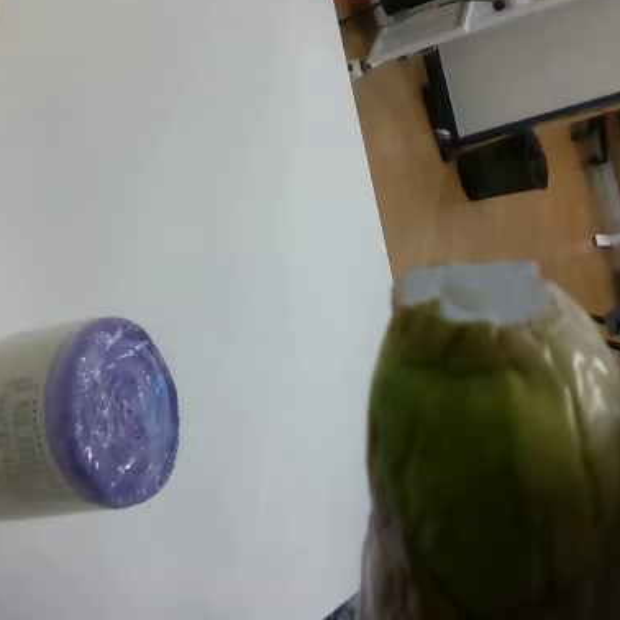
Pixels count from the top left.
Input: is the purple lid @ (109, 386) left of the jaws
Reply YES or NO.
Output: YES
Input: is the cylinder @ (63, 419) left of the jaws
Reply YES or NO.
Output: YES
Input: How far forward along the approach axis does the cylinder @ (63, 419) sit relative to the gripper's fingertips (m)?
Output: 0.171
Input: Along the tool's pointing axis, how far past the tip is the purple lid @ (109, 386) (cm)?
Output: 18.8
